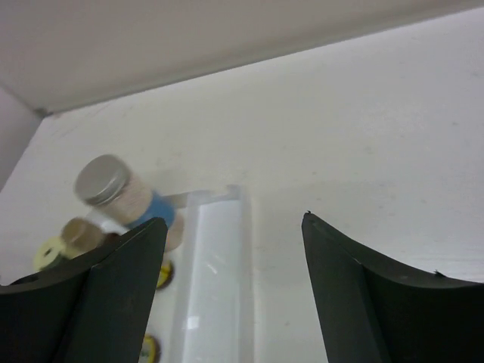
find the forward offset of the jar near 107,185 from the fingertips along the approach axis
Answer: 11.3 centimeters
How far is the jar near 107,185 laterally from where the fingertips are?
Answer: 13.4 centimeters left
